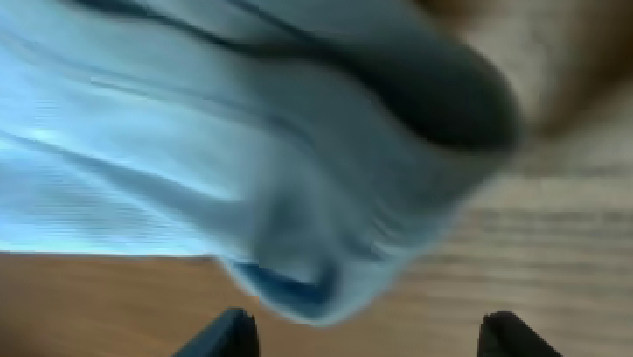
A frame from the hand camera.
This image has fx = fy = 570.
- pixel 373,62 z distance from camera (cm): 7.4
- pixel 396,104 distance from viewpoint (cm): 7.8
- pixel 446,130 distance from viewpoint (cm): 7.9
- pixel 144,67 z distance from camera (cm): 8.4
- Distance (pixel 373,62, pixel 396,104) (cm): 0.7
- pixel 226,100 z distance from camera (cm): 8.2
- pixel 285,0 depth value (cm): 7.0
